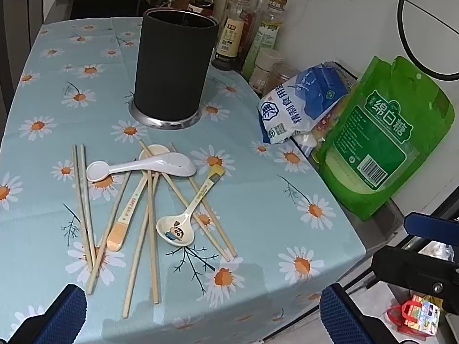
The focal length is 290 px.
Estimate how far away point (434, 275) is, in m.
0.098
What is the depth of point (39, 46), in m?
0.552
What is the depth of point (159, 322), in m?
0.254
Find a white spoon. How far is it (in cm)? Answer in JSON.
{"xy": [174, 163], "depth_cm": 34.7}
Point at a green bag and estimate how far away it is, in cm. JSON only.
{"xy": [396, 116], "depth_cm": 31.5}
